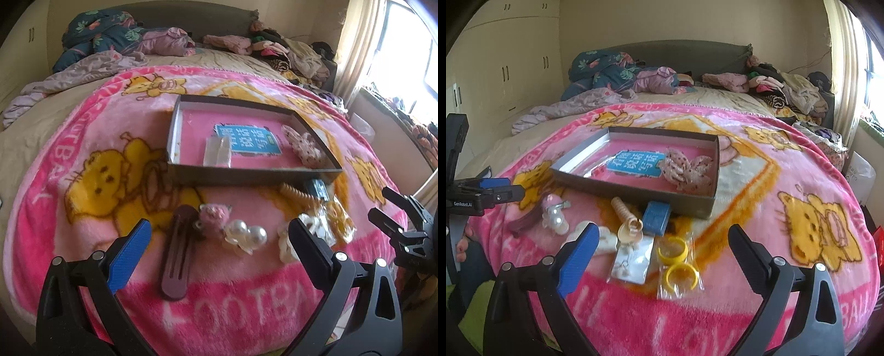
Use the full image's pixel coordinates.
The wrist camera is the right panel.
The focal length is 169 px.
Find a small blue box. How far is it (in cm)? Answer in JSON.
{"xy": [657, 218], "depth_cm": 21.0}
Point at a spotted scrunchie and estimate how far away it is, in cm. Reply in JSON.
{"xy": [687, 170], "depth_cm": 27.1}
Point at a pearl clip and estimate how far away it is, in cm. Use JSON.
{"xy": [557, 219], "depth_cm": 19.9}
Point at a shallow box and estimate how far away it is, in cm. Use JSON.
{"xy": [635, 191], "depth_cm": 23.0}
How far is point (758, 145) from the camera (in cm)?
41.8
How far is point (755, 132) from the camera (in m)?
0.51
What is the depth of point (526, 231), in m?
0.21
